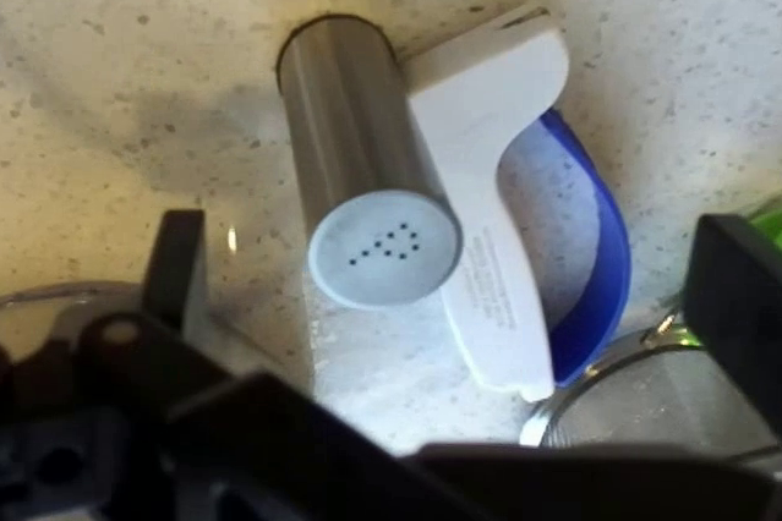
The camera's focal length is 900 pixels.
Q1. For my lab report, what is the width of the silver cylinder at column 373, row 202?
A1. approximately 1.2 in

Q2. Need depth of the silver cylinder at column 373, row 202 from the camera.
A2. approximately 7.2 in

